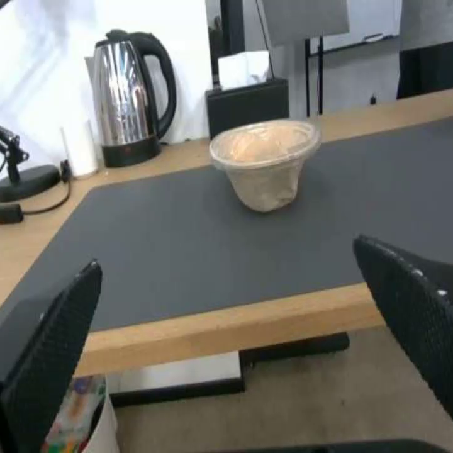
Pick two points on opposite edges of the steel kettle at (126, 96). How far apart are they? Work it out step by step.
Real size ≈ 20.0 cm
Edges: (93, 100), (175, 92)
Apparent size = √((175 − 93)² + (100 − 92)²) = 82 px
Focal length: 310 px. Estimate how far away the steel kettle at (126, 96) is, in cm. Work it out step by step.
Depth = focal length × real size / apparent size = 310 × 20.0 / 82 = 75.6 cm
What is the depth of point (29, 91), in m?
0.85
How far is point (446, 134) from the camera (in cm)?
53.7
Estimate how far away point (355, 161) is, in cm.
50.5
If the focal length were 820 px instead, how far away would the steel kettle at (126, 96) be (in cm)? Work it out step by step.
Depth = focal length × real size / apparent size = 820 × 20.0 / 82 = 200.0 cm
